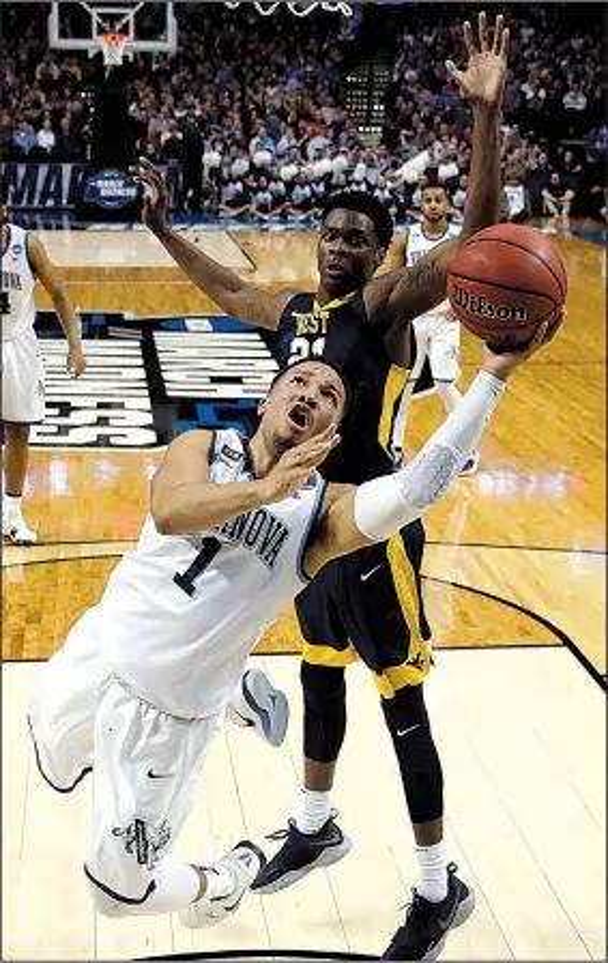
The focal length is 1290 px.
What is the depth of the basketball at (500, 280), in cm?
278.9
